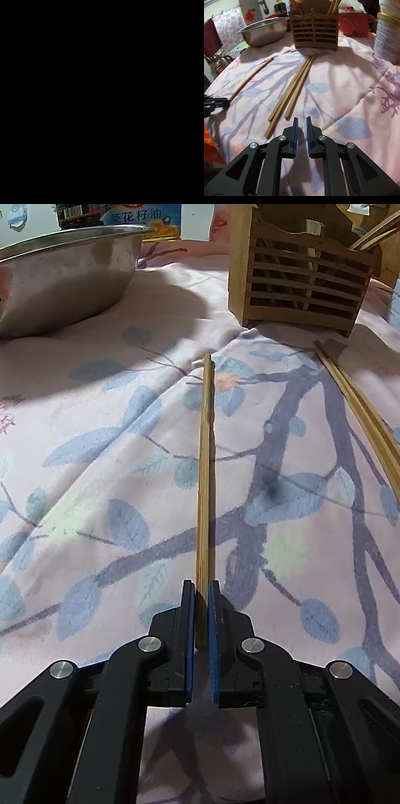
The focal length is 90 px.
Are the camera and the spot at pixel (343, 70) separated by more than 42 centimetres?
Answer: nope
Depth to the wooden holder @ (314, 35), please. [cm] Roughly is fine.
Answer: 23
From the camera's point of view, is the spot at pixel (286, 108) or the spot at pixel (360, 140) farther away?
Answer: spot at pixel (286, 108)
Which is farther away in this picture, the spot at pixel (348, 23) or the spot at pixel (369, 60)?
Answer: spot at pixel (348, 23)
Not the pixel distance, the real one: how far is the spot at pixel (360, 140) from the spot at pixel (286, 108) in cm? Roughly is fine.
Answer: 12
